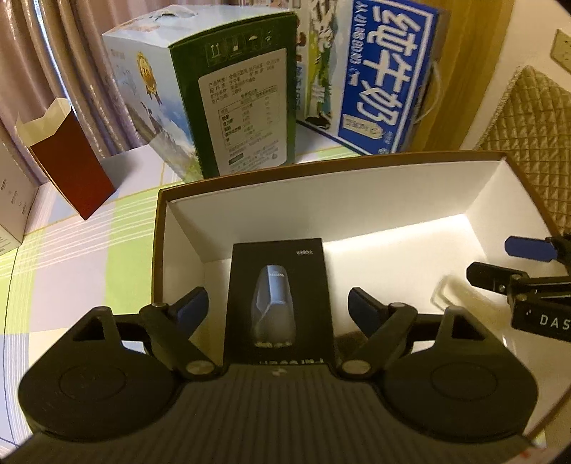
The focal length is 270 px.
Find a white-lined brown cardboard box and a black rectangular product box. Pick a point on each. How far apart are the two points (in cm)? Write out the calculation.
White-lined brown cardboard box: at (249, 210), depth ≈ 20.9 cm
Black rectangular product box: at (278, 299), depth ≈ 19.5 cm
Difference in the image plane ≈ 7.1 cm
Depth difference = 20.9 - 19.5 = 1.4 cm
Total distance = √(difference in the image plane² + depth difference²) = √(7.1² + 1.4²) = 7.2 cm
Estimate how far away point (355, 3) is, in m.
0.20
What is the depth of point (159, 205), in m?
0.17
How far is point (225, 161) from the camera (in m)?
0.26
